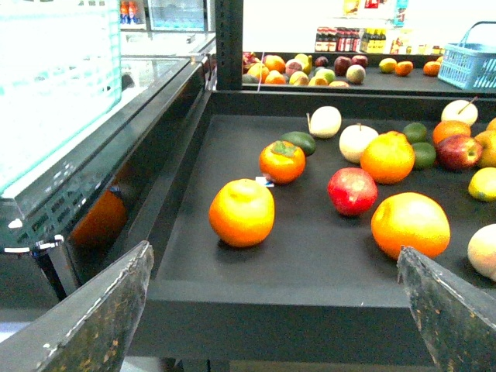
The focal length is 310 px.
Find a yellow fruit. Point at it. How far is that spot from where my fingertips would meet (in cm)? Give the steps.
Where the fingertips would meet: pixel (274, 253), depth: about 10.2 cm
Yellow fruit: pixel (483, 184), depth: about 55.6 cm
Forward = object depth - fingertip depth = 55.6 - 10.2 = 45.4 cm
Right of the fingertips: about 41.9 cm
Down from the fingertips: about -2.9 cm
Straight-line distance = sqrt(forward^2 + right^2 + down^2) = sqrt(45.4^2 + 41.9^2 + (-2.9)^2) = 61.8 cm
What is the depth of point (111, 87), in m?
0.396
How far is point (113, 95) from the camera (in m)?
0.406
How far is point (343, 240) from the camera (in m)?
0.466
